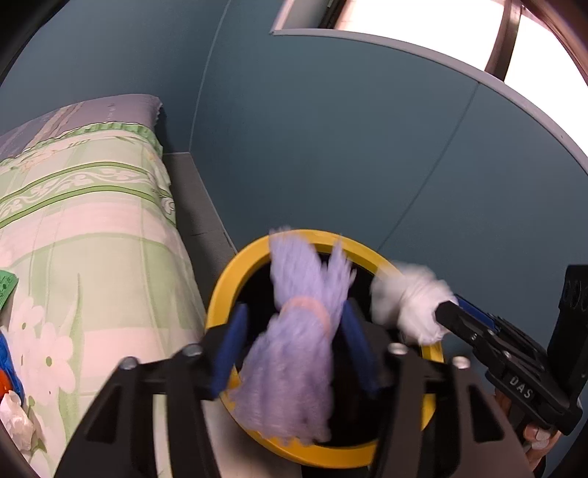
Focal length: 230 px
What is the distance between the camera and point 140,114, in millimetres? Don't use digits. Six hundred thirteen millimetres.
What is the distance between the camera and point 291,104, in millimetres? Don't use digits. Five hundred seven millimetres.
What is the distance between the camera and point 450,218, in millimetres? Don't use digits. Two hundred eighty-four millimetres.
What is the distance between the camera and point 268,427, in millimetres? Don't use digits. Eighty-four millimetres.
